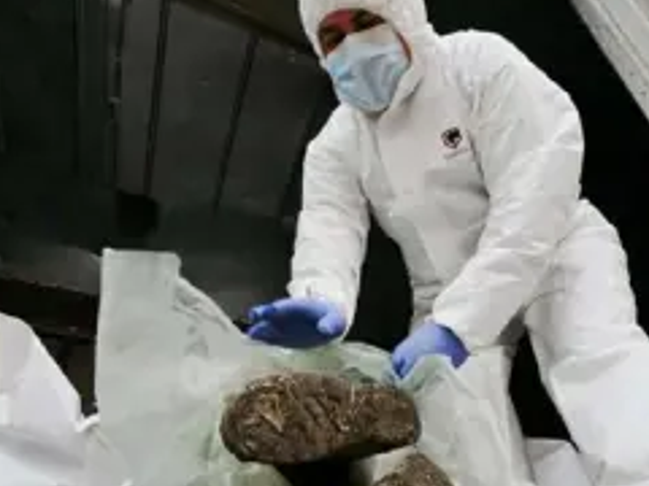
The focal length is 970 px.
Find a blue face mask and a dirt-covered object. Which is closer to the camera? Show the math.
Blue face mask: at (369, 68), depth ≈ 197.4 cm
Dirt-covered object: at (317, 419), depth ≈ 135.3 cm
Depths: 135.3 < 197.4
Closer to the camera: dirt-covered object
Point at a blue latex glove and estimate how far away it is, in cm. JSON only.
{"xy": [296, 322], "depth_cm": 172.2}
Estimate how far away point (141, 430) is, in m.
1.41
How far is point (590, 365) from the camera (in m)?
1.70
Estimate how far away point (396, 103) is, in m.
2.03
